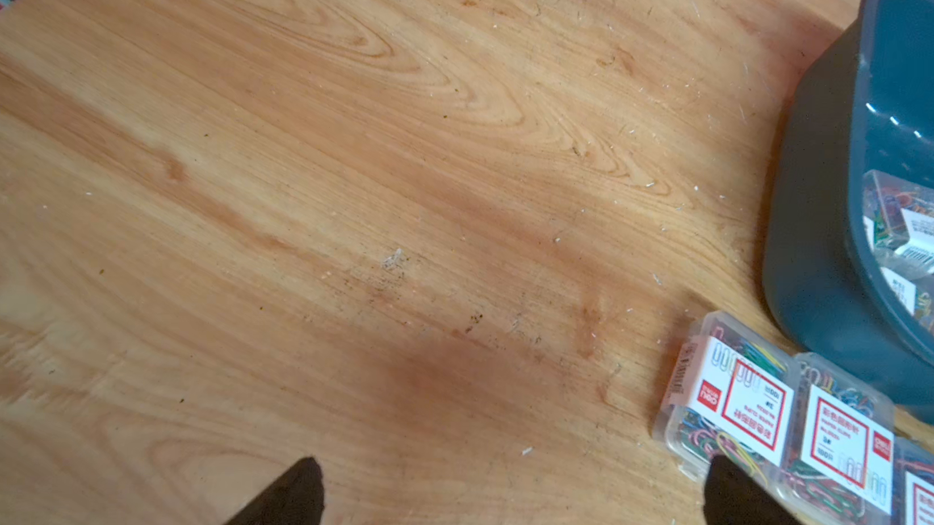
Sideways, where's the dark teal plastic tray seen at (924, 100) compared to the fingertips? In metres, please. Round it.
Right 0.31 metres.

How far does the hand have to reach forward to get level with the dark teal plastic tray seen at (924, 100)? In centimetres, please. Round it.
24 centimetres.

